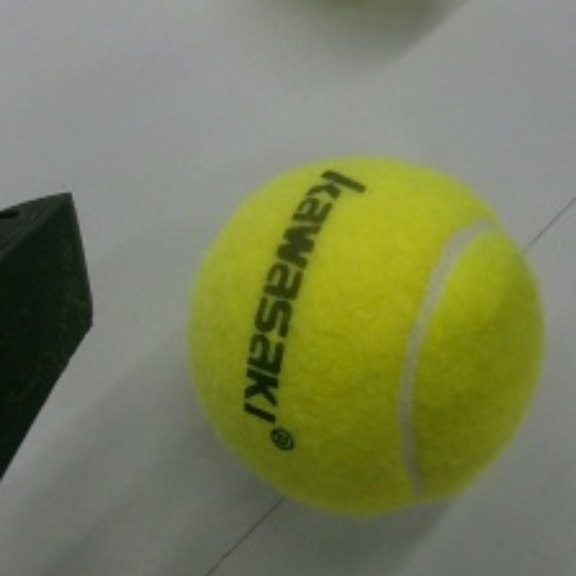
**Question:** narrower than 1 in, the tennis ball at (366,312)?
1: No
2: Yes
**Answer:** 1

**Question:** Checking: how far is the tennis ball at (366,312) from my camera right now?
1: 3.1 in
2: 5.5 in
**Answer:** 1

